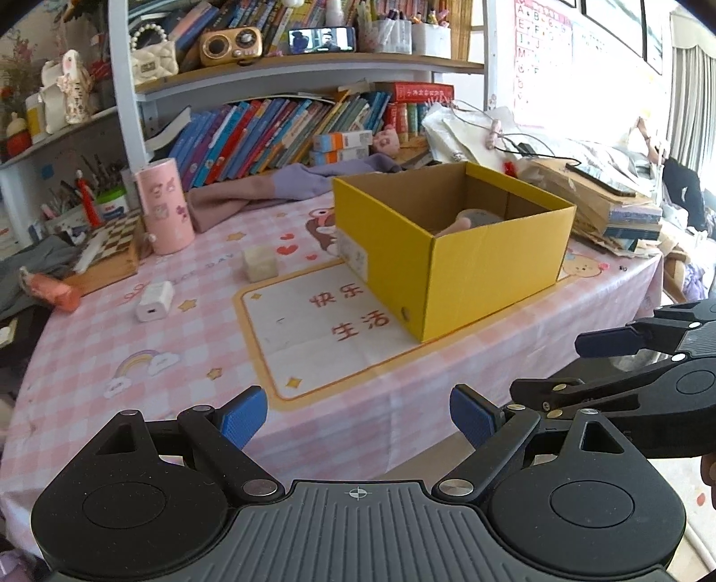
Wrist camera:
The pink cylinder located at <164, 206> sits 465 mm from the camera.
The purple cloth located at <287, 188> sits 641 mm from the camera.
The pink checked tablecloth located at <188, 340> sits 339 mm from the camera.
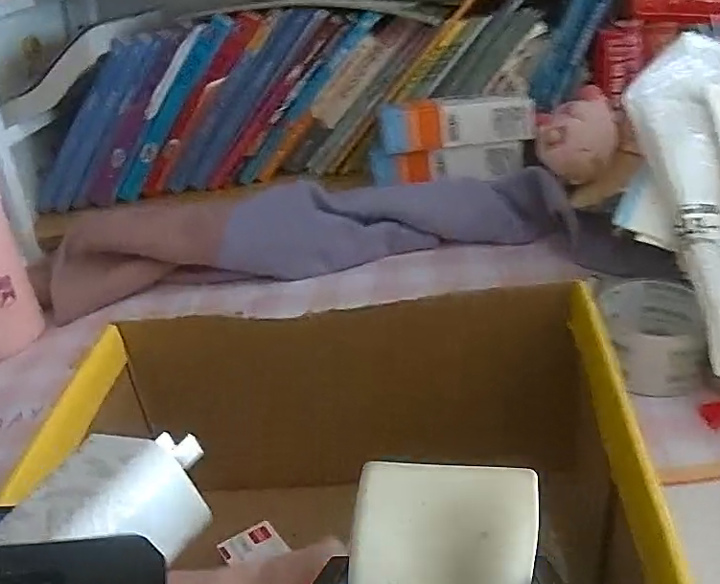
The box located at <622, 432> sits 227 mm from the camera.
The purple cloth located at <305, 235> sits 619 mm from the camera.
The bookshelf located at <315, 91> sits 706 mm from the camera.
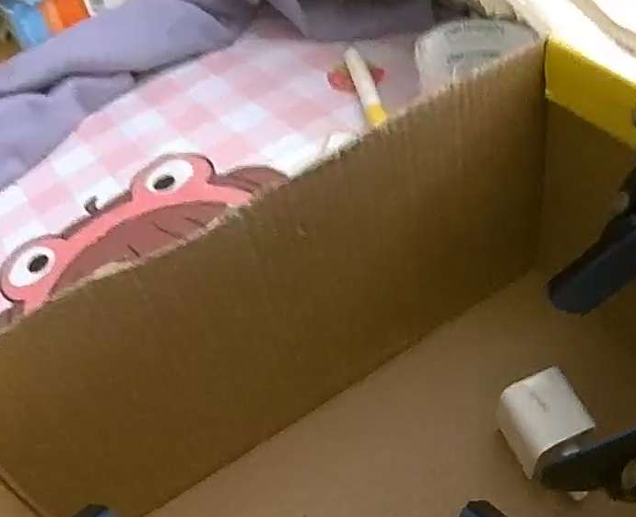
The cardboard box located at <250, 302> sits 209 mm from the camera.
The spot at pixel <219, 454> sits 245 mm from the camera.
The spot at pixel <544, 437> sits 214 mm from the camera.
